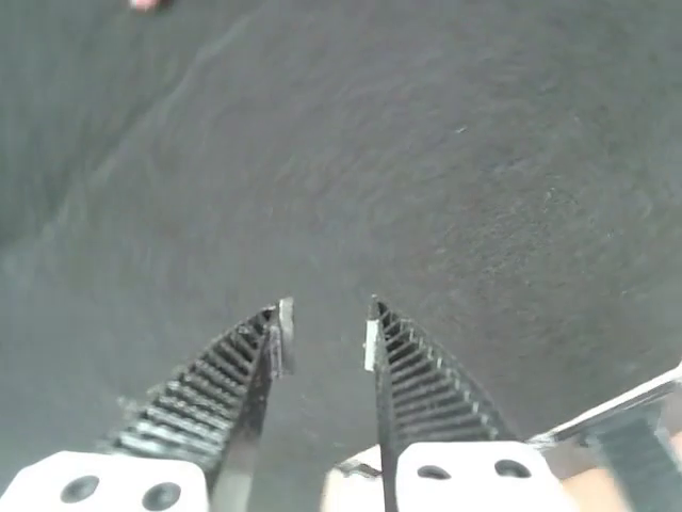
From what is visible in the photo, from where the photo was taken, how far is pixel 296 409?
0.250 m

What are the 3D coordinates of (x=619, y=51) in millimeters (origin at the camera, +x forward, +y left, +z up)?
(165, -99, 67)

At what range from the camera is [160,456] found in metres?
0.078

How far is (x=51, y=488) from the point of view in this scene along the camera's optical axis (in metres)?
0.068

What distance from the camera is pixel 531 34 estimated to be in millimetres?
162

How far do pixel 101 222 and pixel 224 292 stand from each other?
5.7 cm

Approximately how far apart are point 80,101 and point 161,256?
0.066m

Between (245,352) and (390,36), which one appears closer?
(245,352)

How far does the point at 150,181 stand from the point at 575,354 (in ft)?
0.685

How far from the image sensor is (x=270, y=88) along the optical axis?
0.556 feet

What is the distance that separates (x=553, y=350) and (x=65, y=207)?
0.739 feet

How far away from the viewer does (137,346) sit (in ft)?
0.749

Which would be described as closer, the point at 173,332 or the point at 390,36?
the point at 390,36

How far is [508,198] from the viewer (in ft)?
0.628

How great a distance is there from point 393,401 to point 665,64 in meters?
0.156

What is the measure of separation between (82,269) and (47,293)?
2.2 cm

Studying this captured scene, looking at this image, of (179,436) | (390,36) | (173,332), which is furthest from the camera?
(173,332)

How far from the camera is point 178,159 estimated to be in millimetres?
182

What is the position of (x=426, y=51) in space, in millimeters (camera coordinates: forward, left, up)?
(164, -33, 66)

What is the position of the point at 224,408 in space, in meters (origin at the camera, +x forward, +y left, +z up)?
(0.087, 0.019, -0.029)

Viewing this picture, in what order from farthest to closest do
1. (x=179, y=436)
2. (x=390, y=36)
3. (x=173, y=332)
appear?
(x=173, y=332) > (x=390, y=36) > (x=179, y=436)

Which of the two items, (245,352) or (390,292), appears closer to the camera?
(245,352)

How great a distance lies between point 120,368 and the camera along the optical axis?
236mm
